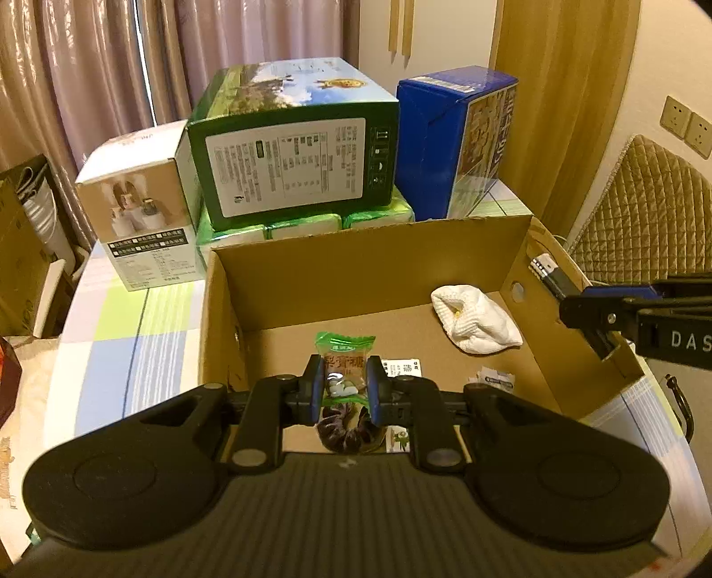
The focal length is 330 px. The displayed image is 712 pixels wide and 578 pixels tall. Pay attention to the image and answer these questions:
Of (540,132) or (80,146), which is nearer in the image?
(540,132)

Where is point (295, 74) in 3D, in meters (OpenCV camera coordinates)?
(-0.065, -0.260, 0.355)

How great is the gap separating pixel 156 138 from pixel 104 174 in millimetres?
78

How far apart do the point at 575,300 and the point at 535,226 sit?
198 millimetres

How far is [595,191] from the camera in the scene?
763mm

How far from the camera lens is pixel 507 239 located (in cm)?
34.0

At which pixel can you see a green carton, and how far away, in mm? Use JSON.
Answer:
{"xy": [294, 160], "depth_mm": 304}

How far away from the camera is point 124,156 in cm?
29.7

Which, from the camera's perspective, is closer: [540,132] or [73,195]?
[540,132]

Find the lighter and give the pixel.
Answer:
(548, 271)

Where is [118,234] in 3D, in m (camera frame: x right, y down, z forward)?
(-0.278, -0.058, 0.331)

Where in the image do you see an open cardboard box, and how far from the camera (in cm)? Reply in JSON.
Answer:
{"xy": [370, 262], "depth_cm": 32.4}

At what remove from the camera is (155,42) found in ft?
2.62

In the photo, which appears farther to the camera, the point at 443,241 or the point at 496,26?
the point at 496,26

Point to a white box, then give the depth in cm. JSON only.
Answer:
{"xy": [143, 209], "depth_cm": 32.1}

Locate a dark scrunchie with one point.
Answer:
[347,434]

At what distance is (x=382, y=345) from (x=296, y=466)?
30.8cm

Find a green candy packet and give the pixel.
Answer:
(345, 349)

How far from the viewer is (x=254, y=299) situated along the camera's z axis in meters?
0.33

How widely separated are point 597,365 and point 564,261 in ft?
0.36

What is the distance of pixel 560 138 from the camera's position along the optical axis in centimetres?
63.6

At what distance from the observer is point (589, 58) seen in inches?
18.64

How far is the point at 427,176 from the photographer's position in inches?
15.88
